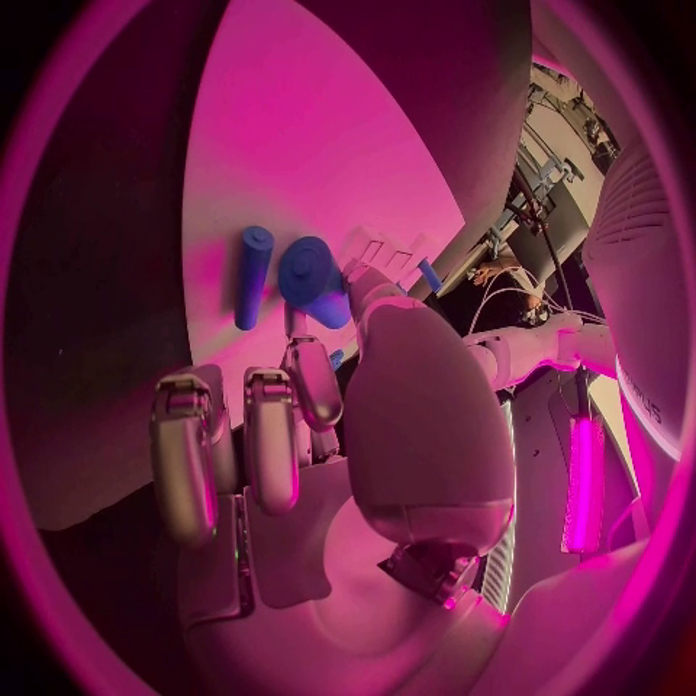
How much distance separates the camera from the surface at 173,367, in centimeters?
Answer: 10.2 centimeters
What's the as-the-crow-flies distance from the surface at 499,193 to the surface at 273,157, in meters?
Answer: 0.480 meters
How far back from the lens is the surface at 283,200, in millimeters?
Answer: 78 millimeters
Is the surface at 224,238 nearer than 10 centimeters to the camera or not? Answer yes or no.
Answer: yes
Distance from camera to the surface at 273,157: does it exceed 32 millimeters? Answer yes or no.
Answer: yes
